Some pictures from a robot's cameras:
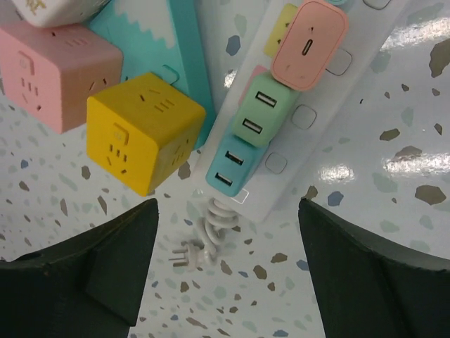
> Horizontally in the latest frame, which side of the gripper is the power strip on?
right
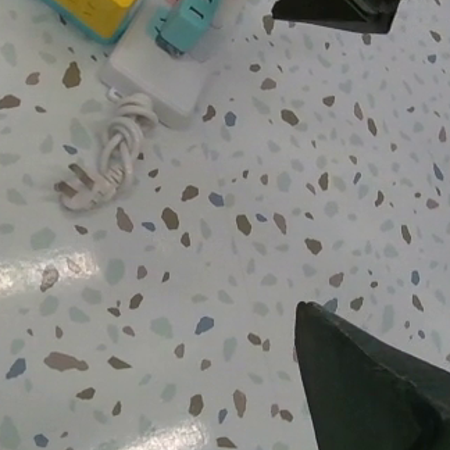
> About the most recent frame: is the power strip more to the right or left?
left
